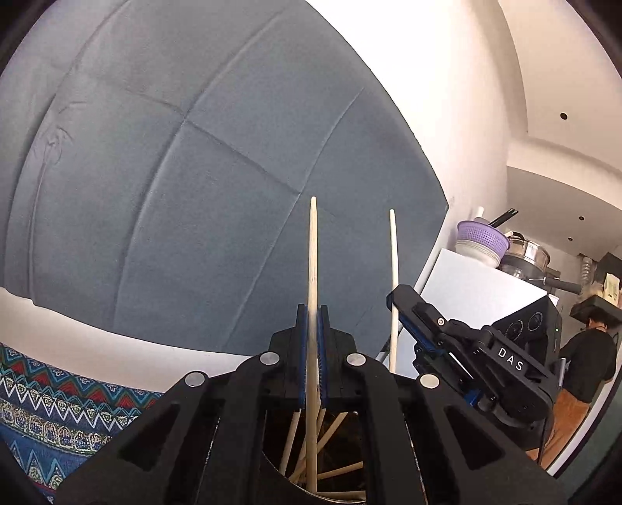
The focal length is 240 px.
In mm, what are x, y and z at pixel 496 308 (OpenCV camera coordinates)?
(627, 184, 612)

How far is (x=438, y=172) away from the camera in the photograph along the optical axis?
637 millimetres

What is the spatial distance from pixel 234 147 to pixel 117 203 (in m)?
0.166

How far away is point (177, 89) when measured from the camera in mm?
205

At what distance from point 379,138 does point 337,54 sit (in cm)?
19.4

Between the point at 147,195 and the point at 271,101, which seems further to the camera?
the point at 271,101

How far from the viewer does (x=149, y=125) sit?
20.3 centimetres

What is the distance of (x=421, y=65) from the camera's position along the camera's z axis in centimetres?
44.4

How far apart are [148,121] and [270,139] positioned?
170 millimetres

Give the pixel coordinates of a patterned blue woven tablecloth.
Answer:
(51, 404)

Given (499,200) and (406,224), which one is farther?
(499,200)

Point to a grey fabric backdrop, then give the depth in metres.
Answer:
[194, 175], 0.262 metres

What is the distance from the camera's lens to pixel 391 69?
390mm

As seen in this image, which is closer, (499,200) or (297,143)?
(297,143)

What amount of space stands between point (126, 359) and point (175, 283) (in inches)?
6.29

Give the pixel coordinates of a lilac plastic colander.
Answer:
(483, 235)

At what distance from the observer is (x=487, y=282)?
0.659 meters

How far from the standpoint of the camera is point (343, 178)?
41.4cm

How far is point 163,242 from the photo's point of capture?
0.865 feet

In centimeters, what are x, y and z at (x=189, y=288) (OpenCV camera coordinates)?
(-17.1, 5.0, 30.7)
